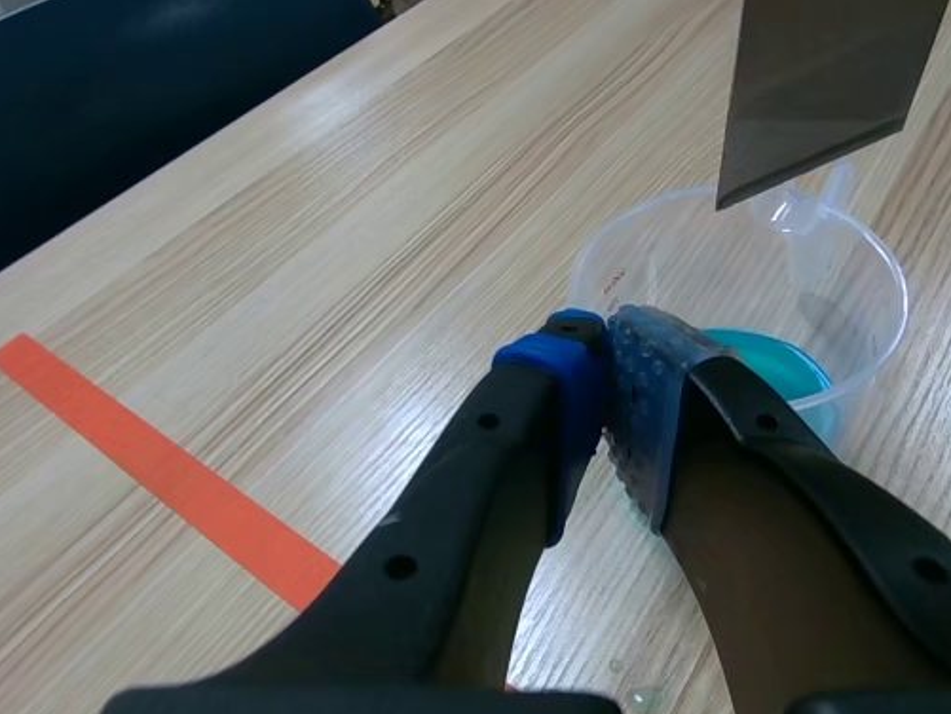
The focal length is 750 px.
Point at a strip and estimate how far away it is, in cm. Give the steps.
Pixel: (192, 490)
Endpoints: (146, 487), (178, 445)
Apparent size = sqrt((178 - 146)^2 + (487 - 445)^2) = 53 px
Real size: about 2.0 cm
Depth = focal length * real size / apparent size = 750 * 2.0 / 53 = 28.3 cm
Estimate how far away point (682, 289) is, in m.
0.271
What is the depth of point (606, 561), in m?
0.250
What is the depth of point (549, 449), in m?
0.094
